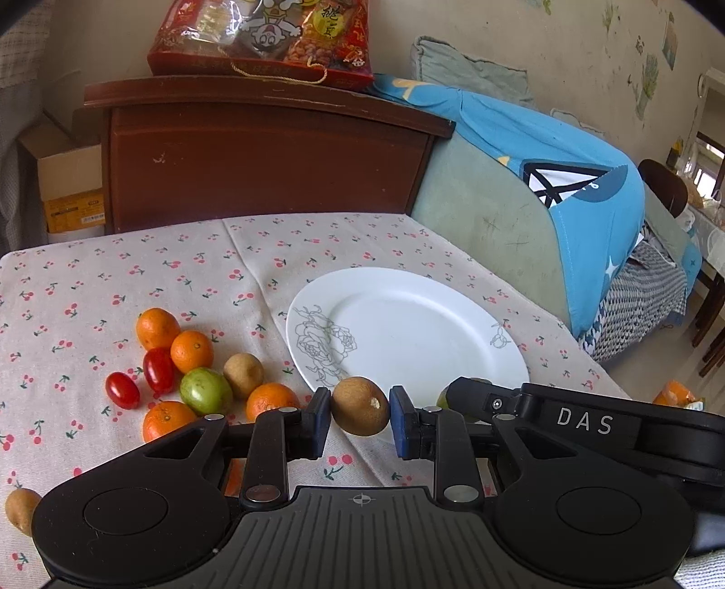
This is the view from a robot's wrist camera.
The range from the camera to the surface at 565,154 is 0.306 m.
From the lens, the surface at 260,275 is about 0.292 m away.
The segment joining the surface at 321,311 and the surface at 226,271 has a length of 0.103 m.
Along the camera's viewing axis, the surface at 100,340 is 0.192 m out.
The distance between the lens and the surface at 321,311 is 0.269 m.
